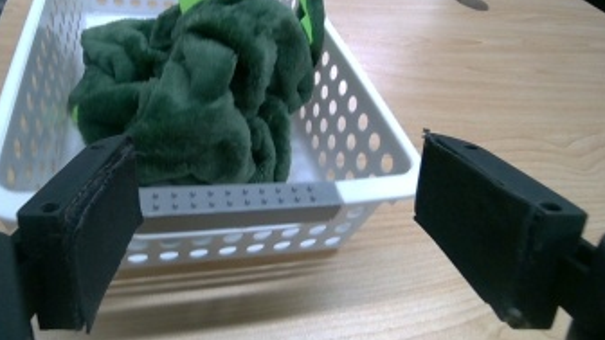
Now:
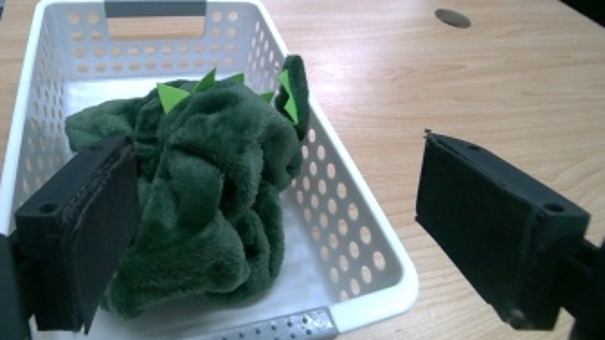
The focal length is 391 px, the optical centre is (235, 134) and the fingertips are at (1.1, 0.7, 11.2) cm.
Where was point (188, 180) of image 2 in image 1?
[201, 56]
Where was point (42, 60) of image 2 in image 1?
out of view
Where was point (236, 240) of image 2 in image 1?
[244, 126]
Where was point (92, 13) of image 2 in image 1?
out of view
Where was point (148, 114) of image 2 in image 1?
[165, 19]
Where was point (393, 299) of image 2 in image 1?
[399, 184]
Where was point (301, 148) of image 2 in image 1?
[313, 72]
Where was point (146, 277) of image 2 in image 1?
[152, 146]
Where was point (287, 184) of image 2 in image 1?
[296, 106]
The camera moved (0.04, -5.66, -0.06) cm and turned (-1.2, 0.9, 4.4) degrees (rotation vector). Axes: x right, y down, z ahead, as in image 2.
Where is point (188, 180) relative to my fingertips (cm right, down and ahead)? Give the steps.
In image 1: (201, 56)
Lens distortion: small
With the camera's turn undone = (201, 56) rotated by (1.2, -0.9, -4.4) degrees = (188, 50)
Shift in y = 50 - 180 = -130 px
Pixels from centre = 50 - 134 = -84 px
Depth = (focal length · move down - pixels from centre · move ahead) / shift = (391 · (-5.66) - (-84) · (-0.06)) / (-130) = (-2213.06 - 5.04) / (-130) = -2218.1 / (-130) = 17.1 cm
Right of the camera = (x - centre x) · depth / focal length = (188 - 235) · 17.1 / 391 = -2.1 cm
Down from the camera = (y - centre y) · depth / focal length = (180 - 134) · 17.1 / 391 = 2.0 cm
From the fingertips = (right, down, depth) - fingertips = (-2.1, 2.0, 17.1) - (1.1, 0.7, 11.2) = (-3.2, 1.3, 5.9) cm
Between the fingers? no
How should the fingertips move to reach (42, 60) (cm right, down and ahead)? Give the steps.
In image 1: out of view, so can't triangulate
Depth ≈ 25.4 cm
Right of the camera ≈ -12.7 cm
Down from the camera ≈ -4.8 cm
From the fingertips = (right, down, depth) - fingertips = (-12.7, -4.8, 25.4) - (1.1, 0.7, 11.2) = (-13.8, -5.5, 14.2) cm
Between the fingers? no
